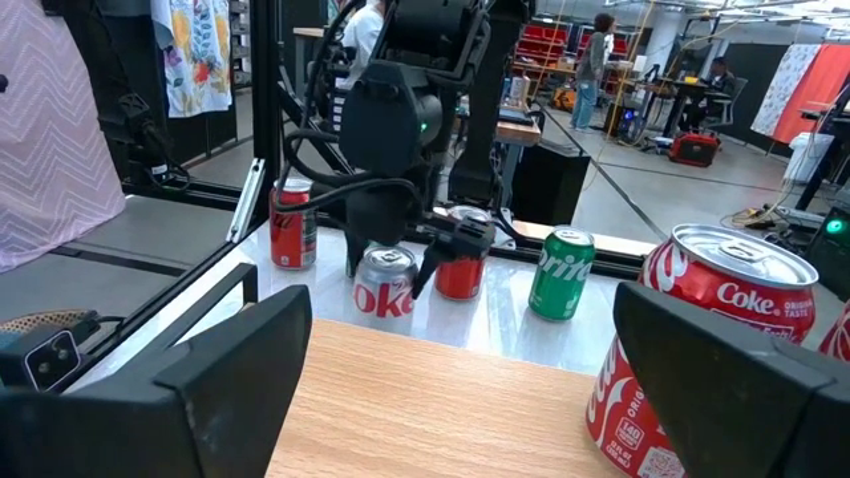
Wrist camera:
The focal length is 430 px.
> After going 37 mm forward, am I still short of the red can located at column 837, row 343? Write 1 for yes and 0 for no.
1
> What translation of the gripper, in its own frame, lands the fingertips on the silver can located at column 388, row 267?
You'd move 47 mm left, 128 mm down and 305 mm forward.
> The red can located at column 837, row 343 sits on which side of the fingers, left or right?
Right, that's it.
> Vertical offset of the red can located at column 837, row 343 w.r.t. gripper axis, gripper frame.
66 mm down in the tool frame.
